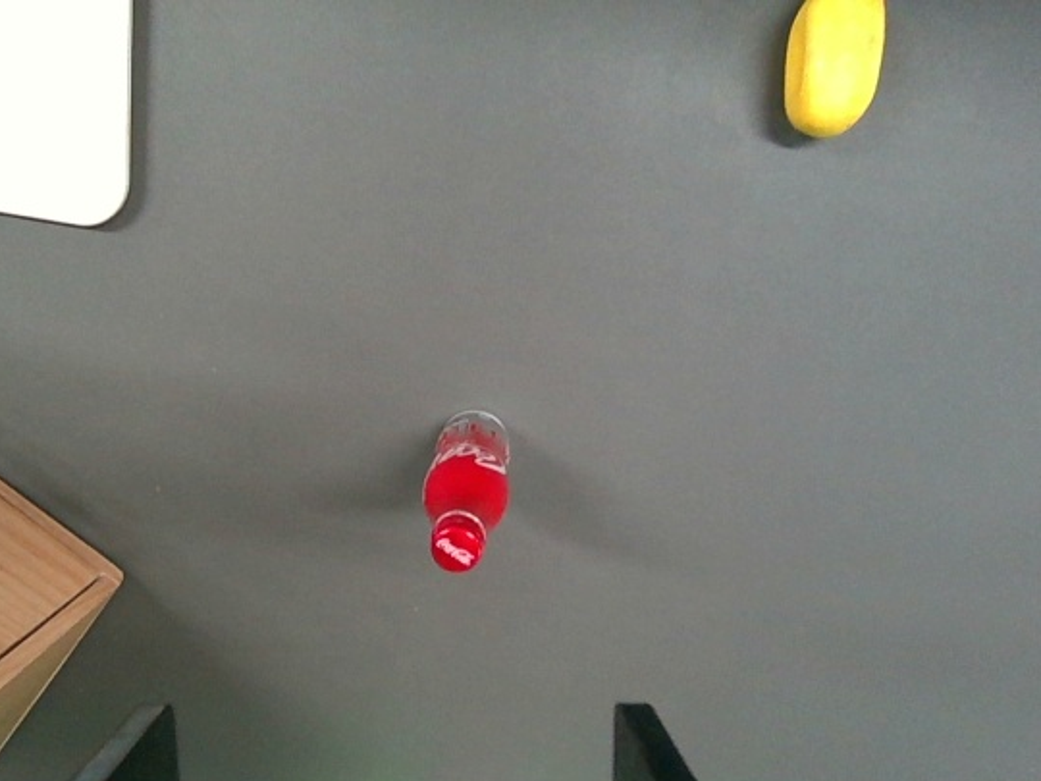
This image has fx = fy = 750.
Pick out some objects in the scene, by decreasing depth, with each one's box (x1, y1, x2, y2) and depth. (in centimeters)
yellow plastic fruit: [785, 0, 887, 137], 41.3 cm
red soda bottle: [422, 411, 509, 573], 41.1 cm

